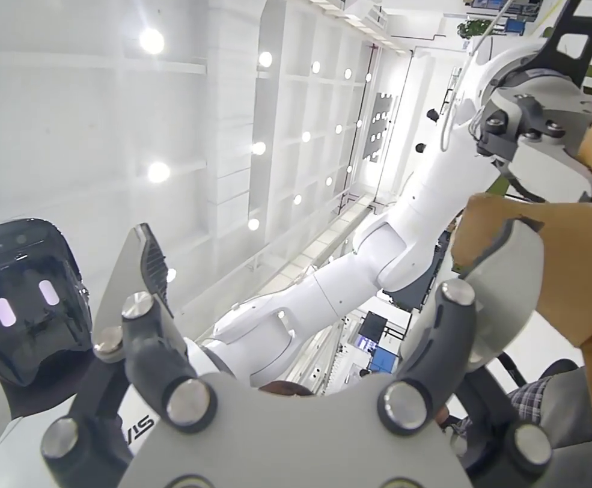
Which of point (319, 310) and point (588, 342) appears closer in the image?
point (588, 342)

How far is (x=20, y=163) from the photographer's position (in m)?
2.81

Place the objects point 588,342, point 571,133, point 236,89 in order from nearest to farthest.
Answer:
point 588,342, point 571,133, point 236,89

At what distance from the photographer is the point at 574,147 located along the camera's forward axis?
0.13m

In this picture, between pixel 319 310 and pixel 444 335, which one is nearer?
pixel 444 335

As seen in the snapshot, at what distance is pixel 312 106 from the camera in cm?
519.0

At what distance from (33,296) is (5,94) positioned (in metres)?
3.48

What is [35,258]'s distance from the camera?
1.308 ft

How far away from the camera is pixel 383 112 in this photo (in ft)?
19.60

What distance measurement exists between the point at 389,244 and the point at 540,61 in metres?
0.30

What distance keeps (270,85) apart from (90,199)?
2989 millimetres

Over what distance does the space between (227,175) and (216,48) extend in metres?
1.77

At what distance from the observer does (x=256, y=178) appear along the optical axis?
5.01 meters

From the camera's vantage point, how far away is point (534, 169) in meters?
0.13

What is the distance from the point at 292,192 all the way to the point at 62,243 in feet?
17.73

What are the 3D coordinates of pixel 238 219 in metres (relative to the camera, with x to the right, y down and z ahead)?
(-0.987, -0.450, 4.938)

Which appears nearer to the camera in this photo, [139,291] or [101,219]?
[139,291]

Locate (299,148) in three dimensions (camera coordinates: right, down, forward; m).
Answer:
(0.044, -1.881, 5.409)

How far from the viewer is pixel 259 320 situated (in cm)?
49.6

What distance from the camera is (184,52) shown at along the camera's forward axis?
344.9cm

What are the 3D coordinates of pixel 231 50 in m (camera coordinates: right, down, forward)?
(-0.916, -2.652, 3.608)

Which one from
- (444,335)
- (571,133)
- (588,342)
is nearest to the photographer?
(444,335)

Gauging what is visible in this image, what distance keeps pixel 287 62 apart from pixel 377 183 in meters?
3.40
